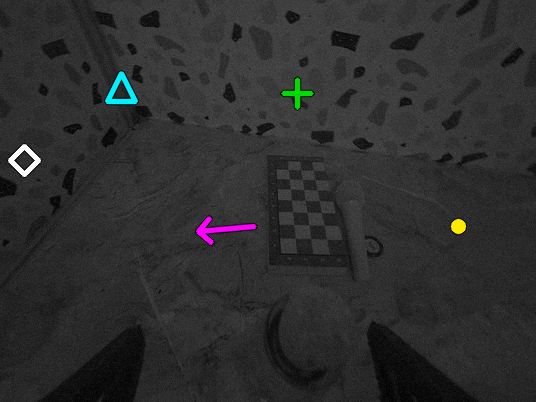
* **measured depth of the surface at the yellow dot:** 44 cm
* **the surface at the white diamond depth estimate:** 40 cm
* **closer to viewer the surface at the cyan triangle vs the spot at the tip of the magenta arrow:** the spot at the tip of the magenta arrow
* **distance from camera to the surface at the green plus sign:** 52 cm
